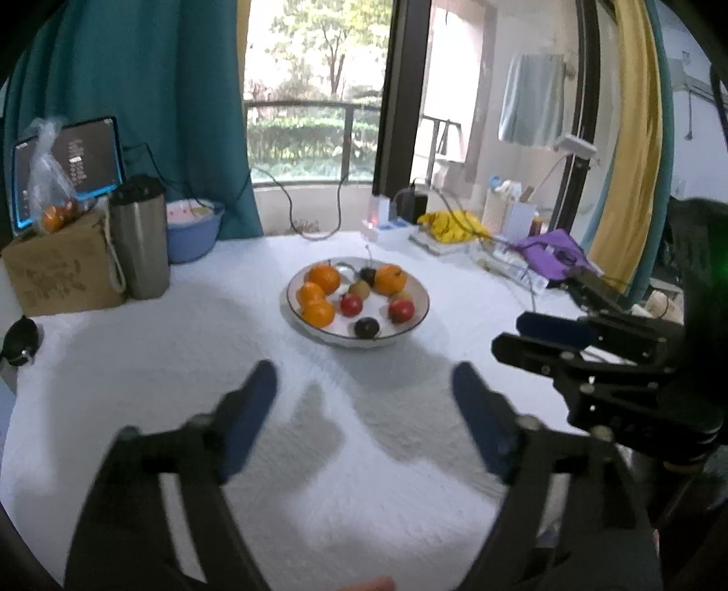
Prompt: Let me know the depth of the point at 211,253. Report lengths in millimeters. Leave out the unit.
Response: 443

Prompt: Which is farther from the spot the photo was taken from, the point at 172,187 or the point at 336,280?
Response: point at 172,187

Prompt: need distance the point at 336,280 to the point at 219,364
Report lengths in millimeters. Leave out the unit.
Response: 176

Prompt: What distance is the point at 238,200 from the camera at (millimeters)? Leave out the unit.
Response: 440

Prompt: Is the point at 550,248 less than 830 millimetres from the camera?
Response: Yes.

